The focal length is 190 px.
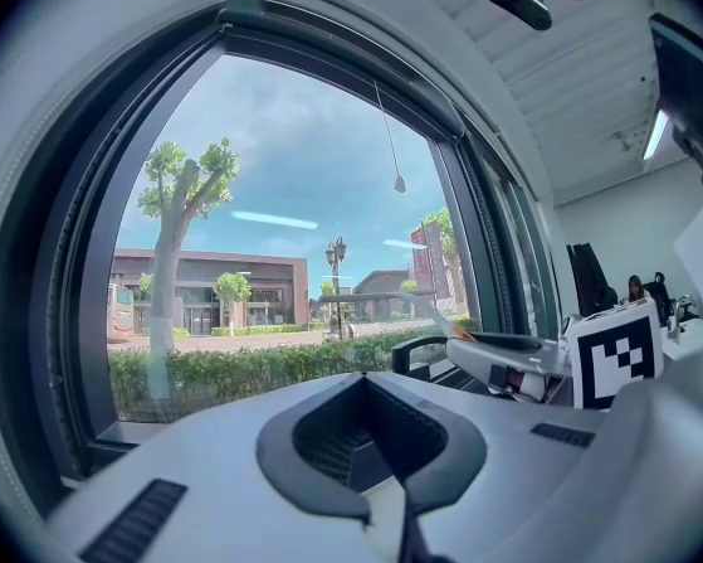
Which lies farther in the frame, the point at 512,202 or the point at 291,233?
the point at 512,202

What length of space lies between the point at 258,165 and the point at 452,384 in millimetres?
515

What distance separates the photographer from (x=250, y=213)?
0.283 m

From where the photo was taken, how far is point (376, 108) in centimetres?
47.1

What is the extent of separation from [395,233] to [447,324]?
25.8 cm

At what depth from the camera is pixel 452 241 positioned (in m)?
0.518

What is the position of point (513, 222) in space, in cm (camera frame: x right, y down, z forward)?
(181.7, -67.2, 167.2)

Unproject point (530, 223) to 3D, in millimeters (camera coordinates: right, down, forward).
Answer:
(1911, -629, 1516)

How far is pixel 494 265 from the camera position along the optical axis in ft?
1.551

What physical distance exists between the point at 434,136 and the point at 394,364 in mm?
765

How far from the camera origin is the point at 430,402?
68 millimetres

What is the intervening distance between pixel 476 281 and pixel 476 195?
0.926 ft

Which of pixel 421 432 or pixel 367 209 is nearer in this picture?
pixel 421 432

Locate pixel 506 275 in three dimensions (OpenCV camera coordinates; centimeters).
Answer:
(45.3, -1.9, 46.0)

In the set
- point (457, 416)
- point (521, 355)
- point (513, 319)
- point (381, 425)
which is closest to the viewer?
point (457, 416)

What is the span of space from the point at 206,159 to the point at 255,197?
12.8 cm

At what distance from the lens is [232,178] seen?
0.901 feet

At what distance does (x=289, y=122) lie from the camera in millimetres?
326

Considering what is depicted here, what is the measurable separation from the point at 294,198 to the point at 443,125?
0.612 metres

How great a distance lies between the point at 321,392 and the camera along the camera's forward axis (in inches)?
3.30

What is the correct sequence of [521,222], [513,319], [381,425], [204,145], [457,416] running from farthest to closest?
[521,222] → [513,319] → [204,145] → [381,425] → [457,416]

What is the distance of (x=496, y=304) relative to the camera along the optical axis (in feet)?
1.516

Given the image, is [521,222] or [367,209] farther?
[521,222]
